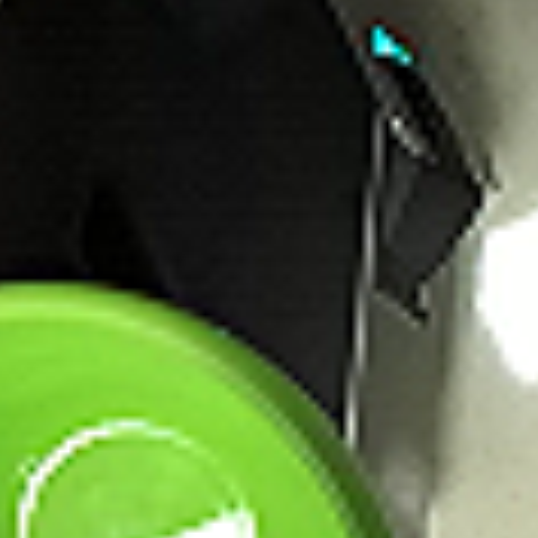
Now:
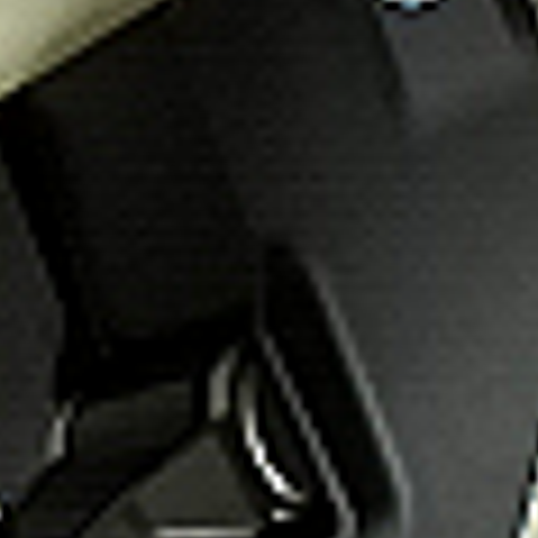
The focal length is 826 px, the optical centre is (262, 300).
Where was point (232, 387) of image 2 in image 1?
hidden
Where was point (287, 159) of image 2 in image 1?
[100, 98]
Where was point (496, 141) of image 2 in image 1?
[273, 47]
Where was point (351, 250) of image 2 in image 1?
[159, 173]
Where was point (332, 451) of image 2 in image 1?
hidden
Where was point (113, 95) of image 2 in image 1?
out of view
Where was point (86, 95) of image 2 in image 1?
out of view
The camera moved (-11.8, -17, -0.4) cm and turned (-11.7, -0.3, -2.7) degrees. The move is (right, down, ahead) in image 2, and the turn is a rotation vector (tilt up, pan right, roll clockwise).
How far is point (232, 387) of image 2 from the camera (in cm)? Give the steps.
Same point in image 1: hidden, so can't triangulate
Estimated depth ≈ 52.9 cm
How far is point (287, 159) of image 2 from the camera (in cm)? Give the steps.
Same point in image 1: (100, 98)
Lens distortion: small
Without the rotation = (100, 98) rotated by (11.7, 0.3, 2.7) degrees = (107, -101)
Shift in y = -101 - 159 = -260 px
Pixels from centre = -101 - 300 = -401 px
Depth = (focal length * move down - pixels from centre * move ahead) / shift = (826 * (-17) - (-401) * (-0.4)) / (-260) = (-14042 - 160.4) / (-260) = -14202.4 / (-260) = 54.6 cm
